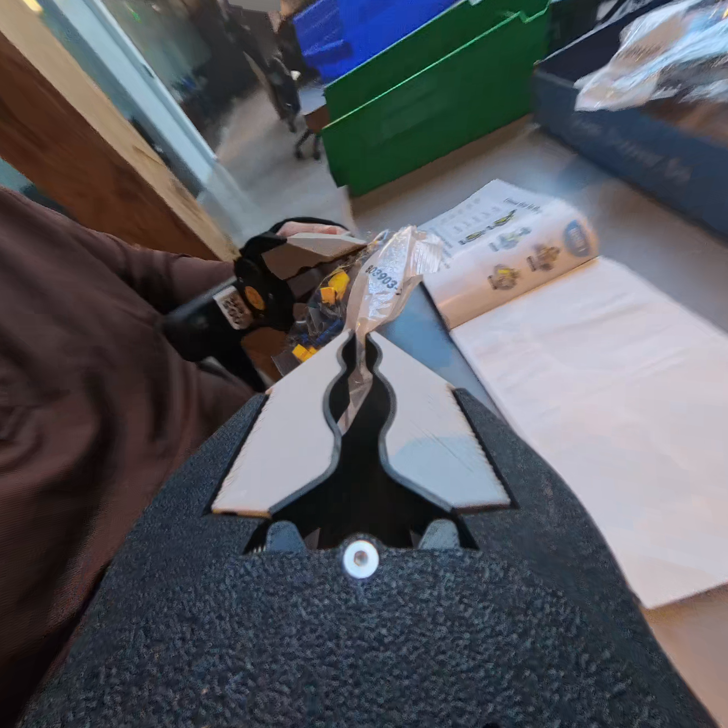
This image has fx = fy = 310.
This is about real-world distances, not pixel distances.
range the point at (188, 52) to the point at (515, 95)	656.6 centimeters
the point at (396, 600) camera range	4.7 centimeters
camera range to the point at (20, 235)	26.0 centimeters
